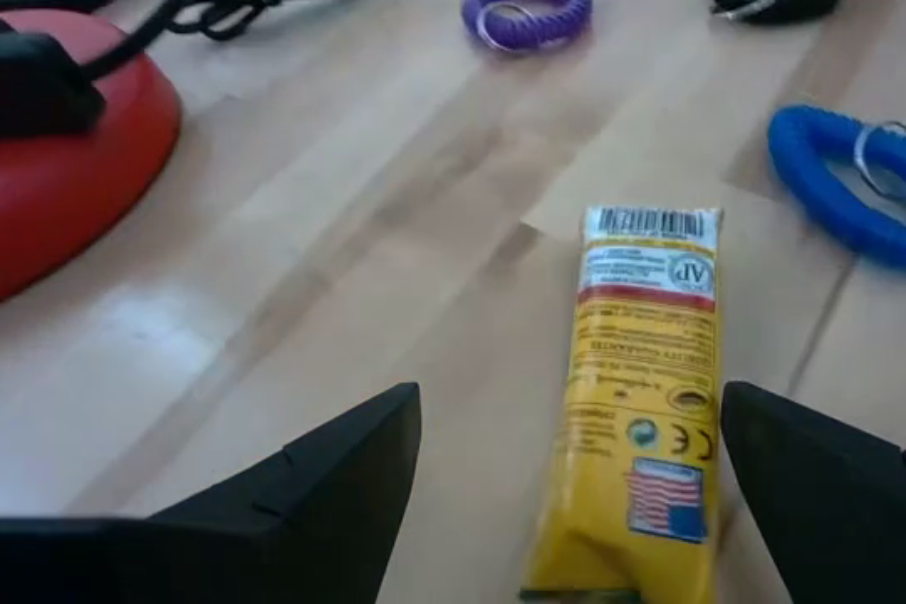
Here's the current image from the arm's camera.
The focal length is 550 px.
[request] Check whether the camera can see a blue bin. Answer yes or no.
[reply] No
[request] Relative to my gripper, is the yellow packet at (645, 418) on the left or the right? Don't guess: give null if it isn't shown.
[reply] Right
